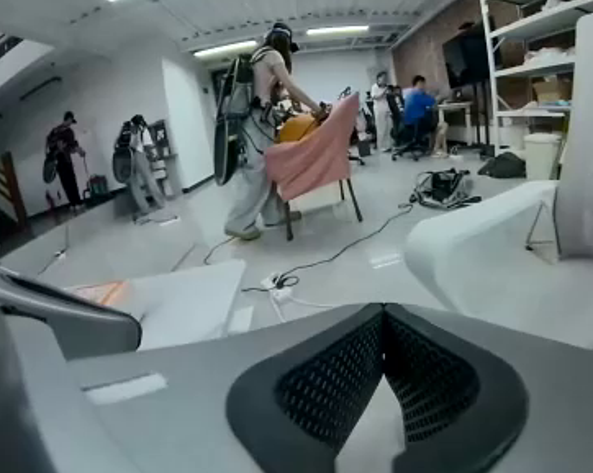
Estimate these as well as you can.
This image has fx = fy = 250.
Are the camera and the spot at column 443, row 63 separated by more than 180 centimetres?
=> yes
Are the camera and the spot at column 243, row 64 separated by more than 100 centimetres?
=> yes
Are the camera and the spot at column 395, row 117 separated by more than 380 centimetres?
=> no
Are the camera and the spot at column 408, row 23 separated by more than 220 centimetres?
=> yes
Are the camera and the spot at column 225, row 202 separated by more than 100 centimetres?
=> yes
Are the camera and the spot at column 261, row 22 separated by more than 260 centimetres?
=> yes
